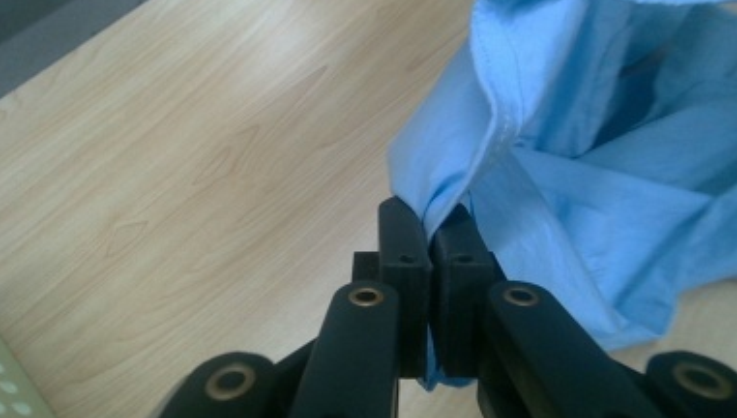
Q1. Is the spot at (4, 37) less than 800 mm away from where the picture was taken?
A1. nope

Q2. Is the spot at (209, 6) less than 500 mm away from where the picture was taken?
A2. yep

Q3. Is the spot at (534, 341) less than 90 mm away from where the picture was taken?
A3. yep

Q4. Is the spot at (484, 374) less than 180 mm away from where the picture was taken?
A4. yep

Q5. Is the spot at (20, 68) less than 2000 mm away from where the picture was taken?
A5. yep

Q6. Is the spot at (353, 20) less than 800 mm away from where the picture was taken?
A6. yep

